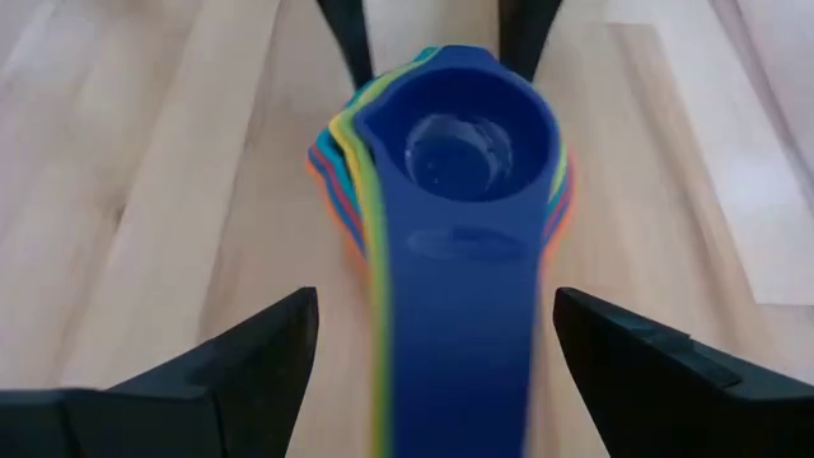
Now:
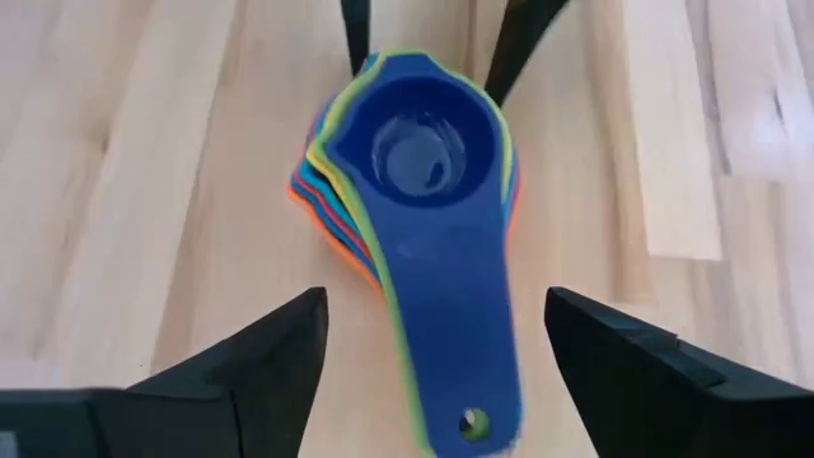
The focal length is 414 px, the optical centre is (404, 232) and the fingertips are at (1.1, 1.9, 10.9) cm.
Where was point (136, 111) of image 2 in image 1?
[156, 177]
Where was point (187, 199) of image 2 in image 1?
[210, 267]
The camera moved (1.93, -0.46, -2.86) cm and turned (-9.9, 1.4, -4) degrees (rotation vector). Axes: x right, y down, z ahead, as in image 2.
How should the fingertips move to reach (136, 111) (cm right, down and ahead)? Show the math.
Match in image 1: (156, 177)
Lens distortion: small
Corrected for the turn = (156, 177) rotated by (9.9, -1.4, 4) degrees = (138, 81)
Shift in y = 81 − 111 = -30 px
Pixels from centre = 81 − 232 = -151 px
Depth = (focal length × move down − pixels from centre × move ahead) / shift = (414 × (-0.46) − (-151) × (-2.86)) / (-30) = (-190.44 − 431.86) / (-30) = -622.3 / (-30) = 20.7 cm
Right of the camera = (x − centre x) × depth / focal length = (136 − 404) × 20.7 / 414 = -13.4 cm
Down from the camera = (y − centre y) × depth / focal length = (111 − 232) × 20.7 / 414 = -6.0 cm
Offset = (right, down, depth) − fingertips = (-13.4, -6.0, 20.7) − (1.1, 1.9, 10.9) = (-14.5, -7.9, 9.8) cm
Between the fingers? no
